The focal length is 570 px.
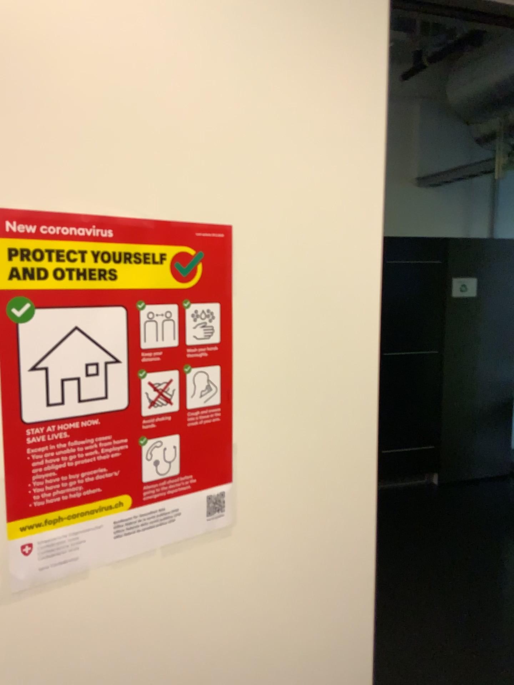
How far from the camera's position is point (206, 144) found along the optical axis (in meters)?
0.72

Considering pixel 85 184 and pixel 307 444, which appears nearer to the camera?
pixel 85 184

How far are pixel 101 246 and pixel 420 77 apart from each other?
3.83m

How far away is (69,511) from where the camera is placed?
656 millimetres

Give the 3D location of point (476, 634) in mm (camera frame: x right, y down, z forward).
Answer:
(974, 1321, 2498)

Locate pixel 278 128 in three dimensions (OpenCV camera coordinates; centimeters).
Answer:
(3, -29, 79)

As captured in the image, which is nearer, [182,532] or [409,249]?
[182,532]

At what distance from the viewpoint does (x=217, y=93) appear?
73 centimetres

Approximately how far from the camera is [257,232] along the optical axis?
0.79 meters

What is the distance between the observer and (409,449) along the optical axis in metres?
4.26

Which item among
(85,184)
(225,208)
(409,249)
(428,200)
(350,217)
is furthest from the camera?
(428,200)

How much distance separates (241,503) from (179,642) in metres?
0.20

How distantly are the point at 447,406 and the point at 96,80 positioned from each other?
4177mm

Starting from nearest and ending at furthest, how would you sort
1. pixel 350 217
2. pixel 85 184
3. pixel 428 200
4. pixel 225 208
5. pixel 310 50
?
pixel 85 184 → pixel 225 208 → pixel 310 50 → pixel 350 217 → pixel 428 200

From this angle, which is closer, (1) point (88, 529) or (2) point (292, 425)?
(1) point (88, 529)

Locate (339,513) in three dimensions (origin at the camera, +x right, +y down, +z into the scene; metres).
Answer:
(0.14, 0.29, 0.93)

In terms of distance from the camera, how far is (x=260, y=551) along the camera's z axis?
0.84 metres

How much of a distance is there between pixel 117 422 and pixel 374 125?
60cm

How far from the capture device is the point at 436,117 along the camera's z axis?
4.73m

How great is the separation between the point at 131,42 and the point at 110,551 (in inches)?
23.8

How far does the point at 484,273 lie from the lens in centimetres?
429

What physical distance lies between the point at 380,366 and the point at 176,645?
142 inches

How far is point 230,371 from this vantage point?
2.55 feet
